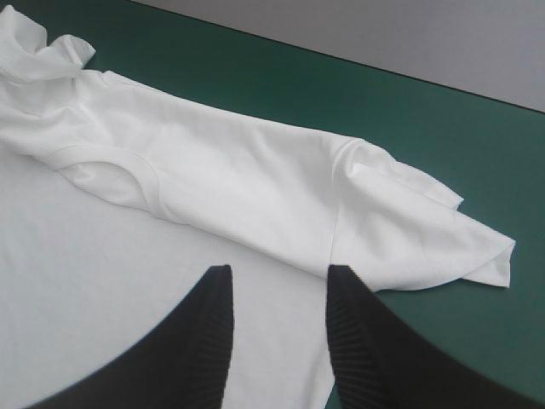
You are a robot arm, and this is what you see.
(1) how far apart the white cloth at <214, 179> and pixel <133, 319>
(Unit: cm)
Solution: 15.2 cm
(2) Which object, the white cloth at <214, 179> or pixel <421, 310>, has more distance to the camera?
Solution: It's the white cloth at <214, 179>.
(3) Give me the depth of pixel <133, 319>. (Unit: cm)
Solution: Pixel <133, 319> sits about 39.2 cm away.
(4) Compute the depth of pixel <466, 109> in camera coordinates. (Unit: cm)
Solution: 41.2 cm, roughly.
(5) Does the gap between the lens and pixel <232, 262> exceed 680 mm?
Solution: no
